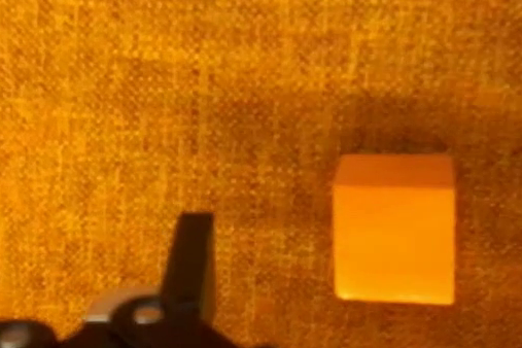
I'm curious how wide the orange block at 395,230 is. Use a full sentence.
The breadth of the orange block at 395,230 is about 2.5 cm.
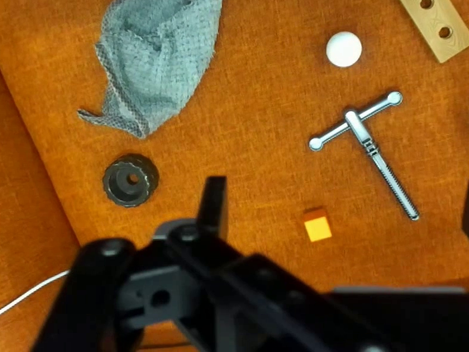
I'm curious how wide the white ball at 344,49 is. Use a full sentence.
The breadth of the white ball at 344,49 is about 3.7 cm.
